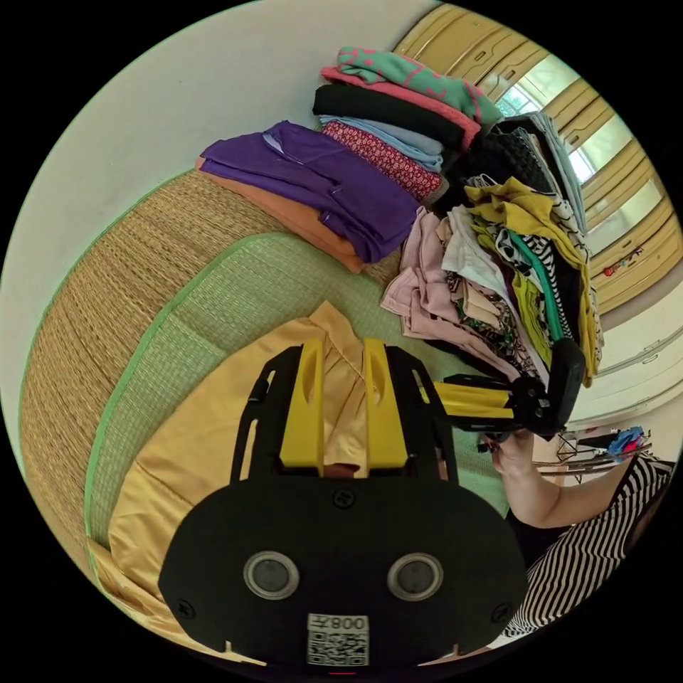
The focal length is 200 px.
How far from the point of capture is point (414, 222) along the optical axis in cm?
39.5

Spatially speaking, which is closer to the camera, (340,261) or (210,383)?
(210,383)

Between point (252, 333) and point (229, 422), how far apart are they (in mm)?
120

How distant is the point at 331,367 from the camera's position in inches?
10.53

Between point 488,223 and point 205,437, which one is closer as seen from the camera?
point 205,437

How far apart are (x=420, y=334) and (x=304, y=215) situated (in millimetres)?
286

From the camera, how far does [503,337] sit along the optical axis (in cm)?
33.0

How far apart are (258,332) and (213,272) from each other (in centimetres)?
12.5

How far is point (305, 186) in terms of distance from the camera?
25.7 cm

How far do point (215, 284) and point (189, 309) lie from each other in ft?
0.175

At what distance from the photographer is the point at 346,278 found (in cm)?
33.5

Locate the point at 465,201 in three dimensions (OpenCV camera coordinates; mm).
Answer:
(370, -447, 449)

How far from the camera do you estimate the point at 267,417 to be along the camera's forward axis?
7.4 centimetres

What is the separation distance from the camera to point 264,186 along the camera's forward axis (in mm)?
251

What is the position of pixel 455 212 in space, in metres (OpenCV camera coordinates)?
(0.285, -0.349, 0.401)

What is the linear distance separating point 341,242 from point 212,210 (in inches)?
10.64

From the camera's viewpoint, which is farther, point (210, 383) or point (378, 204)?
point (378, 204)

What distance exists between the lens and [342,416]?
248 mm

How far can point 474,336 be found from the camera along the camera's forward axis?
0.341 metres

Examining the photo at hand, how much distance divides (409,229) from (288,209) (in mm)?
260

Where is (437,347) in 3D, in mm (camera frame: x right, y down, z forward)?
(178, 1, 364)
